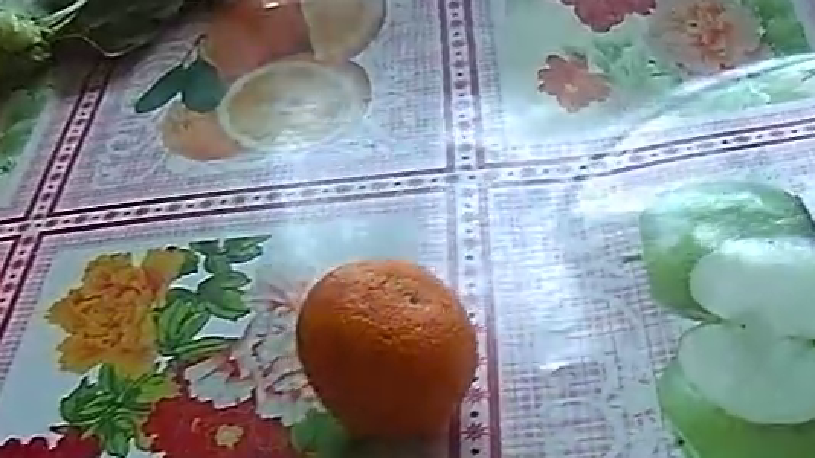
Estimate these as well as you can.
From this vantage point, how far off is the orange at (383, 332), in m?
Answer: 0.169
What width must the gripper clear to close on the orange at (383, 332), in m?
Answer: 0.033
